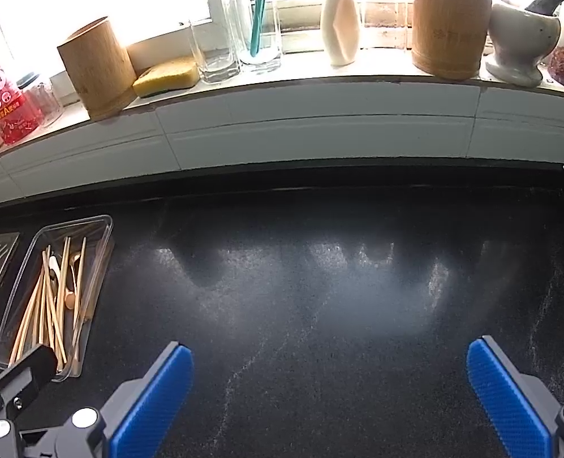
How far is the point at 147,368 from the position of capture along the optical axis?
384mm

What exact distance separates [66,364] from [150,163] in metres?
0.337

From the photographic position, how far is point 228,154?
20.25 inches

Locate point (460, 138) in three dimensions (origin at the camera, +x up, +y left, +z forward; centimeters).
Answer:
(13.2, -24.8, 43.2)

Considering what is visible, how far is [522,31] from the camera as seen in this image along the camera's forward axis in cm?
28.7

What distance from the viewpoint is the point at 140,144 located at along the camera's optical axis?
511 mm

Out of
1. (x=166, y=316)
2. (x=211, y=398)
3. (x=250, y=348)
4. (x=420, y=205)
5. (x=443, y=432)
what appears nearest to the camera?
(x=443, y=432)

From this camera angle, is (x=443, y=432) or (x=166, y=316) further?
(x=166, y=316)

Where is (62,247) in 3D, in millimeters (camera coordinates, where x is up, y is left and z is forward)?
(-27, 407, 546)

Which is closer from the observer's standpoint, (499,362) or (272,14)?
(499,362)

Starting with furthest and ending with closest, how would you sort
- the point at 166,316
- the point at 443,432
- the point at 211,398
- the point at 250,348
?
the point at 166,316
the point at 250,348
the point at 211,398
the point at 443,432

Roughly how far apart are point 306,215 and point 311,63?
0.214 meters

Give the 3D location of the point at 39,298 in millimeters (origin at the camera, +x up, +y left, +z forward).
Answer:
(-105, 410, 468)

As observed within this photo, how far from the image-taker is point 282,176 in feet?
1.706

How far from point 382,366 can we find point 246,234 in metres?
0.256

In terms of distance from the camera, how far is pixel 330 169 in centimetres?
49.9

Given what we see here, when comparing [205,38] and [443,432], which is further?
[205,38]

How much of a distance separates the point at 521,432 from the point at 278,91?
0.435m

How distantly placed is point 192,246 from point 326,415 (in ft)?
0.979

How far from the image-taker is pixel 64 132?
0.496 m

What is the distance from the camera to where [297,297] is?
41.1cm

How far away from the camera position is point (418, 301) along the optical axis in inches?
14.83

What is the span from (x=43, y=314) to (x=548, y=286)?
0.738 metres
